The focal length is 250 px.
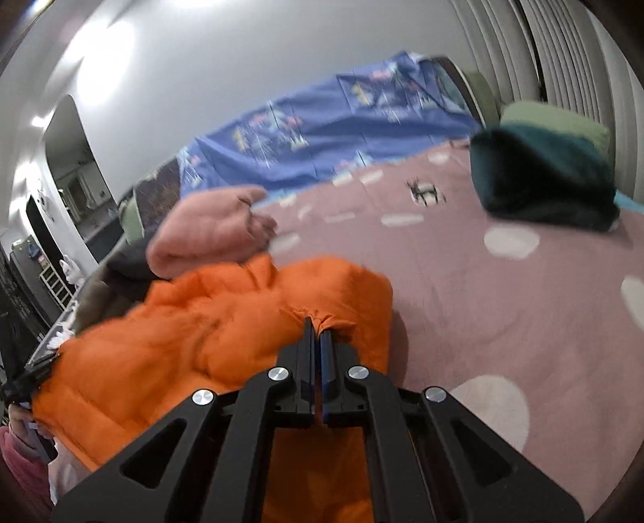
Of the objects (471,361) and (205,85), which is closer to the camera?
(471,361)

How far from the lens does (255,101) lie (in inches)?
41.01

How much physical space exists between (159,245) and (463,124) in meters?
1.093

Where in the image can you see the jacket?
[169, 346]

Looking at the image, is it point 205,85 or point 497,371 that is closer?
point 497,371

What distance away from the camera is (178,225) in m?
0.366

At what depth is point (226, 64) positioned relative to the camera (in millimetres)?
940

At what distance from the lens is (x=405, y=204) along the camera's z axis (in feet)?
1.593

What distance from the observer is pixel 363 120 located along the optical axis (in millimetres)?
887

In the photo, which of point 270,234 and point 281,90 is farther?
point 281,90

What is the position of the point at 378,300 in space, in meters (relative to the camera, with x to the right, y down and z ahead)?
(0.039, 0.026, 0.157)

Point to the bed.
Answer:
(503, 305)

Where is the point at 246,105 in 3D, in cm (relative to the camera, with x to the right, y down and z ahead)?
(-37.6, -80.4, 105.7)

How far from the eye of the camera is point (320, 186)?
0.805 m

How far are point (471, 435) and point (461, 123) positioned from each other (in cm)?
109.2

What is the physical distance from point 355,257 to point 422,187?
0.317 meters

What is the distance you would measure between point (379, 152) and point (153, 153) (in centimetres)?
138.7

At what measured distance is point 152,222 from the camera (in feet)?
4.129

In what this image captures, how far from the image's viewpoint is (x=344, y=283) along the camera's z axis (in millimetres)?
149
